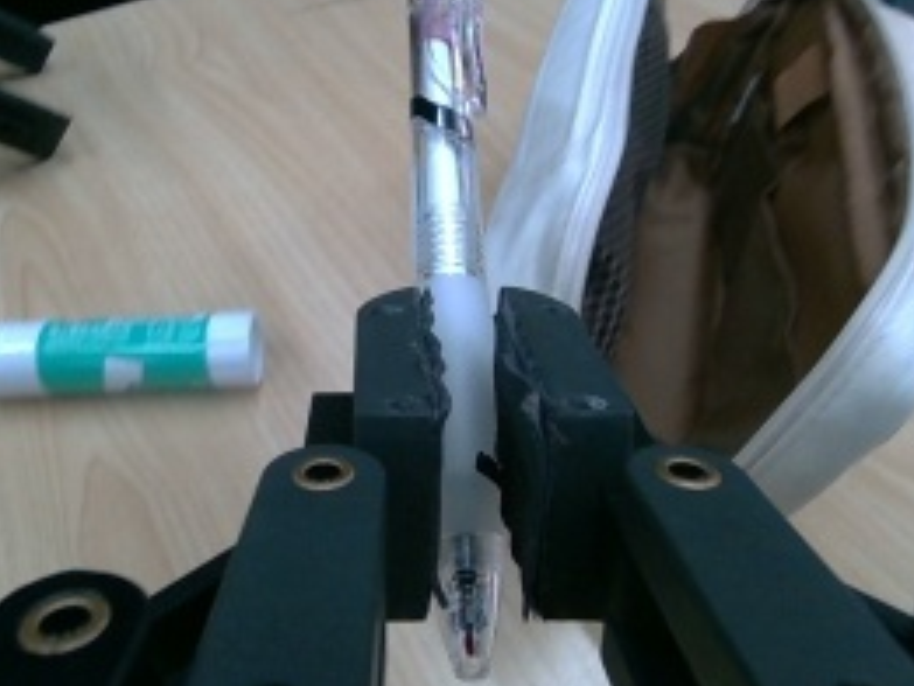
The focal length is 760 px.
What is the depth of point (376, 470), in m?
0.070
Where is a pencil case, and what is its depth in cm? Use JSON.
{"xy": [712, 211], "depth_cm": 27.4}
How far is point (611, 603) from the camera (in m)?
0.076
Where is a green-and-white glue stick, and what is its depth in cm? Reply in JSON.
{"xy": [29, 358], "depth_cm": 24.8}
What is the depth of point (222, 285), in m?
0.299
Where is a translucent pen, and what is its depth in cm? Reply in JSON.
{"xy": [446, 103], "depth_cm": 13.5}
